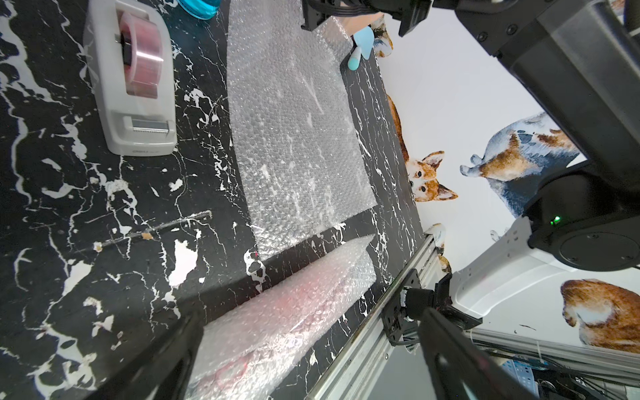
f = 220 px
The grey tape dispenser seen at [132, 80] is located 220 mm from the end effector's fingertips.
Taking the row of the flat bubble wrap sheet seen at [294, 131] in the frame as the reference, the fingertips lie below it.
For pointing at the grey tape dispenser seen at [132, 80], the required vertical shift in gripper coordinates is up.
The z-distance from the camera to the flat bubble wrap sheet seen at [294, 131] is 368 mm.
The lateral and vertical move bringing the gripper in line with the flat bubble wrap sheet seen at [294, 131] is 29 mm left and 9 mm up.
